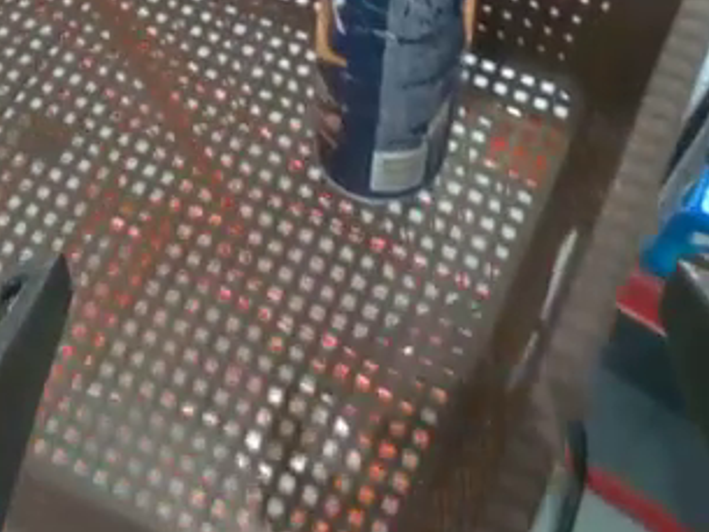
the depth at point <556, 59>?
Its depth is about 0.408 m.
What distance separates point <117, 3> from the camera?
Somewhere near 0.431 m.
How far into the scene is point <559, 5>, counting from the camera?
I'd estimate 0.389 m.
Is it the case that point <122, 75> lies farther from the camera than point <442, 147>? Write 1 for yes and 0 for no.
1
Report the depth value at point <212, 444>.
That's 0.325 m.
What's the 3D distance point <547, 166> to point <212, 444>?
0.214 m
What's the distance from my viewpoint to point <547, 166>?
Around 0.392 m.
